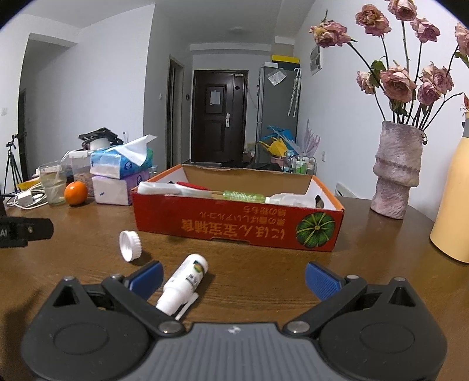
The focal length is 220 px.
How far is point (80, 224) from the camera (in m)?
0.361
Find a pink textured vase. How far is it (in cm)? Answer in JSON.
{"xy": [396, 168], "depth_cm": 42.3}
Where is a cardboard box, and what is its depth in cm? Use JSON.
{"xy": [204, 219], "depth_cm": 32.7}
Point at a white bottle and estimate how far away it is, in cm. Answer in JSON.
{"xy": [179, 287], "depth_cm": 20.5}
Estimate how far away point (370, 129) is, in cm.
100.0
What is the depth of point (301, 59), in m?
2.449
